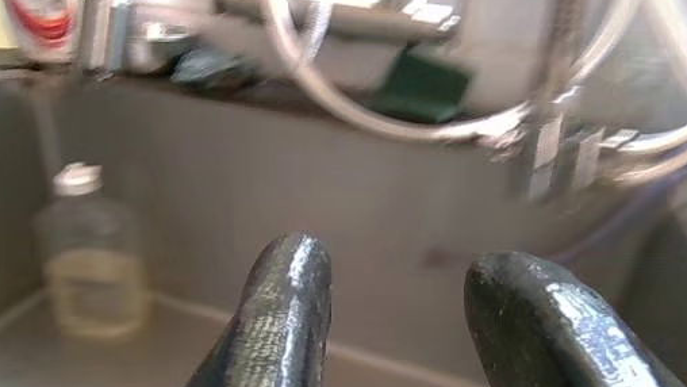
Question: Is the bottle seen at 87,232 too wide for the fingers, given they open to 5 centimeters? True or false?
Answer: True

Question: Does the bottle seen at 87,232 need moving right or left to be centred horizontally in the frame?
Answer: Right

